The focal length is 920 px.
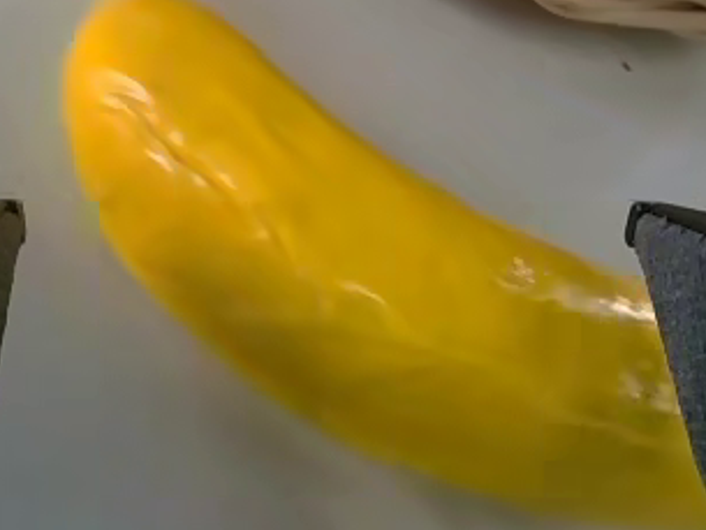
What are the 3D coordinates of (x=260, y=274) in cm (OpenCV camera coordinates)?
(-1.1, 0.1, 11.4)

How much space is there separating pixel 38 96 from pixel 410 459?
0.245 ft

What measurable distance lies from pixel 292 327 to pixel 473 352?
23mm

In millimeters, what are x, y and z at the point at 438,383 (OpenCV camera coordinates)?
(10, 14, 118)

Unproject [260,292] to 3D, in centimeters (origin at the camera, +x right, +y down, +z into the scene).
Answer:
(-1.2, 0.3, 11.4)

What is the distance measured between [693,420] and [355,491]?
4.7cm

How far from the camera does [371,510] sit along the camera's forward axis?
126mm

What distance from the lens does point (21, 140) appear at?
0.421 feet

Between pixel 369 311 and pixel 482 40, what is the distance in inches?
3.43

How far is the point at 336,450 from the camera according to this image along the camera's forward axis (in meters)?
0.128

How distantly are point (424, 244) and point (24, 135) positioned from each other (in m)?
0.059

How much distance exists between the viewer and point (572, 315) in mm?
124

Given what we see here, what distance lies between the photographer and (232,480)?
0.392 ft

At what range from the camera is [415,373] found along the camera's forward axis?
0.383ft

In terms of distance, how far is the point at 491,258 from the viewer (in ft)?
0.404

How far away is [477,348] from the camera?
11.8 cm

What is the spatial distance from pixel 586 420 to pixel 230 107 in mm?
60

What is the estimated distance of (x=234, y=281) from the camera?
4.52 inches
